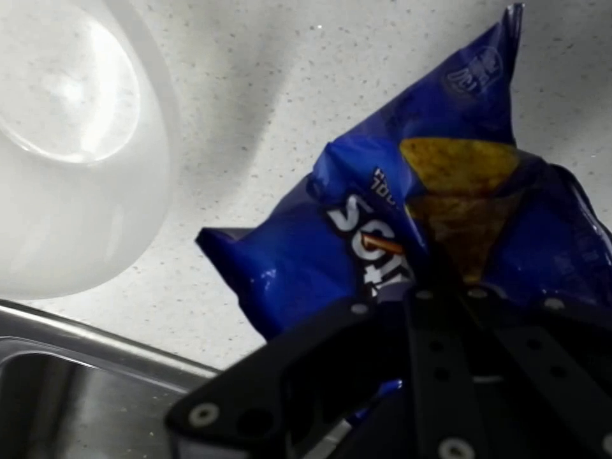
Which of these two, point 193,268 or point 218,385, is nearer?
point 218,385

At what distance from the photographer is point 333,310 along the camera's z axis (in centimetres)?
12.0

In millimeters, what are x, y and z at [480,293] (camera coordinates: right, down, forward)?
(48, 18, 125)

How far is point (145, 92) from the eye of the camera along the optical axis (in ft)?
0.995

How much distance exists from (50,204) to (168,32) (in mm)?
139

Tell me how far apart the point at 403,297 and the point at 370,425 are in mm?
48

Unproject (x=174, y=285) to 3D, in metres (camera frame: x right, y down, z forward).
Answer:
(-0.102, 0.044, 0.372)

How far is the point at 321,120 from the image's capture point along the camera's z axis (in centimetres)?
29.8

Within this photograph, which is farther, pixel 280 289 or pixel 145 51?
pixel 145 51

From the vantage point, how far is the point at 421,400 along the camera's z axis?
0.264 feet

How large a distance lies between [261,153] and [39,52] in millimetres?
147

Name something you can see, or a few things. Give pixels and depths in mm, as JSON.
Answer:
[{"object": "packet", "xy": [304, 268], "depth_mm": 150}]

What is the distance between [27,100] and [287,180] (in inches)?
6.88

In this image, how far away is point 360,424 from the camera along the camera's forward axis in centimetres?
8.7

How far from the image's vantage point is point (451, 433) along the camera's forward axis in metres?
0.072

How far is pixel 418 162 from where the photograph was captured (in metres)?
0.142

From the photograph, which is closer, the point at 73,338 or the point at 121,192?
the point at 121,192

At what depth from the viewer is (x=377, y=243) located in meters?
0.146
